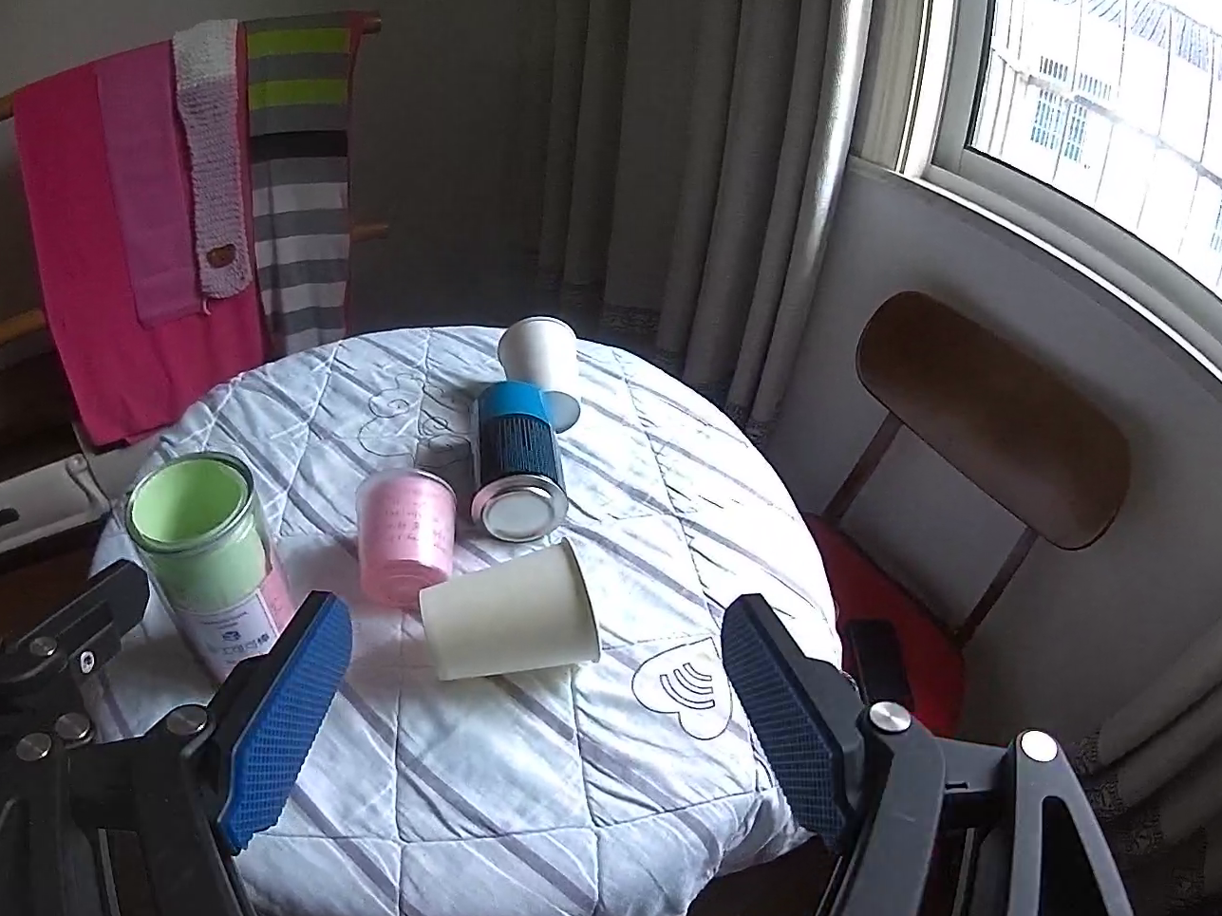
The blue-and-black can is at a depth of 37.0 centimetres.
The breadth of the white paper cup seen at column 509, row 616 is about 5.7 centimetres.
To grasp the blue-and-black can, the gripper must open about 5.6 centimetres.
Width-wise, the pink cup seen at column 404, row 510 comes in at 5.7 centimetres.
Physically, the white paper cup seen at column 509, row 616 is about 8.4 centimetres in length.
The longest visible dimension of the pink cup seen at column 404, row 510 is 8.5 centimetres.
